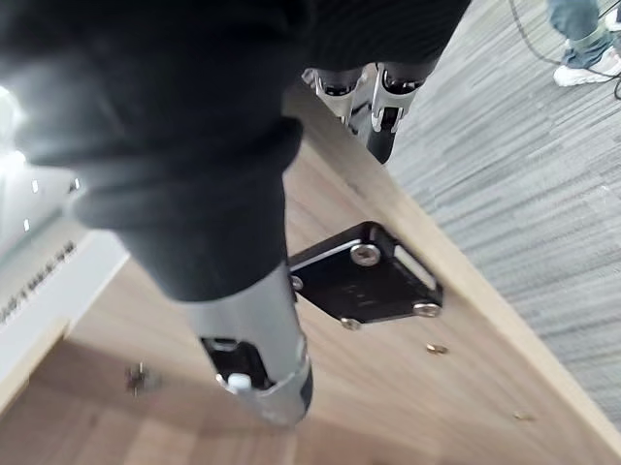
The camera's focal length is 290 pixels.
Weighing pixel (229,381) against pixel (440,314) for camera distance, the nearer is pixel (229,381).
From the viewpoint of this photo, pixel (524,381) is 0.166 metres away.
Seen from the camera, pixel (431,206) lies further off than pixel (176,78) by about 1.281 metres.
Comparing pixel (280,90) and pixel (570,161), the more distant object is pixel (570,161).
